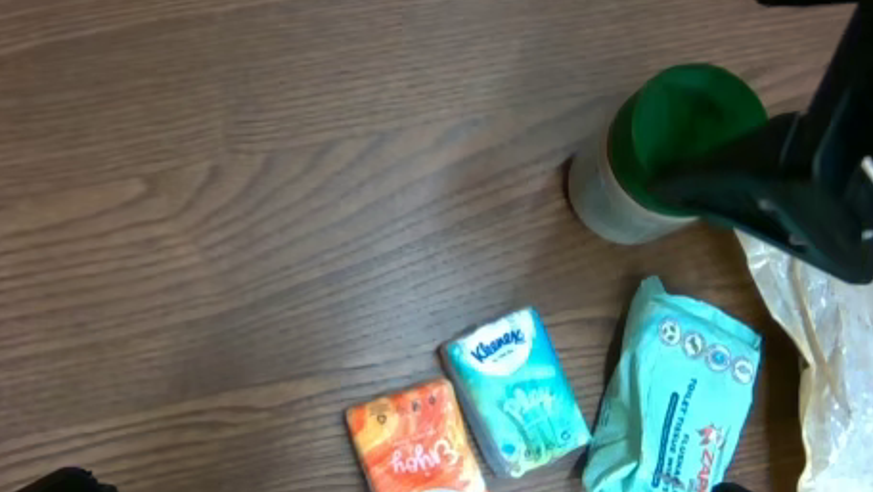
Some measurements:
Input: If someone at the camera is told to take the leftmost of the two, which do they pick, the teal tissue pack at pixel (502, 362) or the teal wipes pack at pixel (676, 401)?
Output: the teal tissue pack
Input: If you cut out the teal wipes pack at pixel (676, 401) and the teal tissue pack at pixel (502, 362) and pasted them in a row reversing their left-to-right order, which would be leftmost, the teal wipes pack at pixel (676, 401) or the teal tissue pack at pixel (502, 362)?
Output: the teal wipes pack
